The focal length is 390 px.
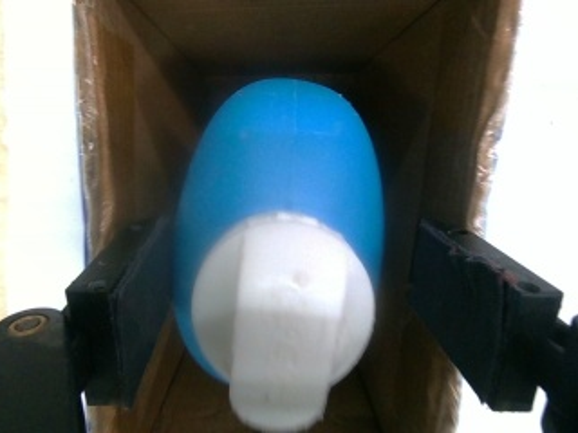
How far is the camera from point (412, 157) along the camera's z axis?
0.451 feet

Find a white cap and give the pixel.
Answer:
(284, 316)

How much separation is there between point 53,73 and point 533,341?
28.8 centimetres

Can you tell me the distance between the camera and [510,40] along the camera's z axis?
9.5 centimetres

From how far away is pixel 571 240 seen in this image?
27.6cm

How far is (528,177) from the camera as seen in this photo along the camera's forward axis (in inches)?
10.55

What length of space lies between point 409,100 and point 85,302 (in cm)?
12.5

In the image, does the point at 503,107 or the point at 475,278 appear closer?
the point at 475,278

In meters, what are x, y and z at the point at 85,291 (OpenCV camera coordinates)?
(-0.033, 0.012, 0.061)

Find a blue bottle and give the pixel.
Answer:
(279,181)

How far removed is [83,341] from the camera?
0.062 meters

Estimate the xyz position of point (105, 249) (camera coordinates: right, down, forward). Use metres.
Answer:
(-0.037, 0.007, 0.075)

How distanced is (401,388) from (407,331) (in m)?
0.029

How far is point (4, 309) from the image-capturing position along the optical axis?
0.278 m

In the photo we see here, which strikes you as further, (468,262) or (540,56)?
(540,56)

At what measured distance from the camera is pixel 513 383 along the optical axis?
7.2 centimetres

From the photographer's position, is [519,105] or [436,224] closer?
[436,224]

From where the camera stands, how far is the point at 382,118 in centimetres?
17.3

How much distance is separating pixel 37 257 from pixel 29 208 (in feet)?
0.116
